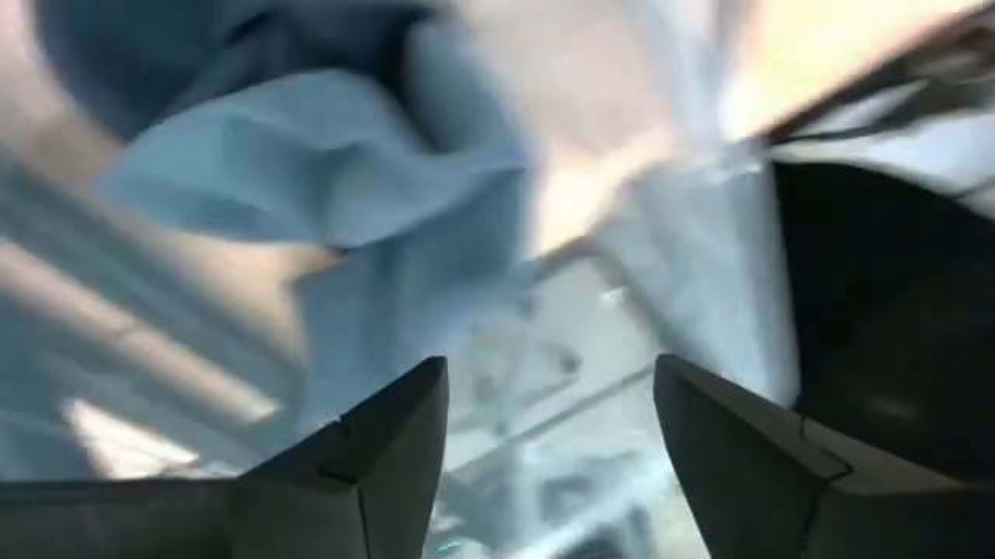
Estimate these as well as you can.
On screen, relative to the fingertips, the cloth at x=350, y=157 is higher.
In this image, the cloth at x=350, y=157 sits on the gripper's left.
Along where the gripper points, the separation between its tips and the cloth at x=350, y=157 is 9.6 centimeters.
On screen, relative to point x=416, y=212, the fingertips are lower.
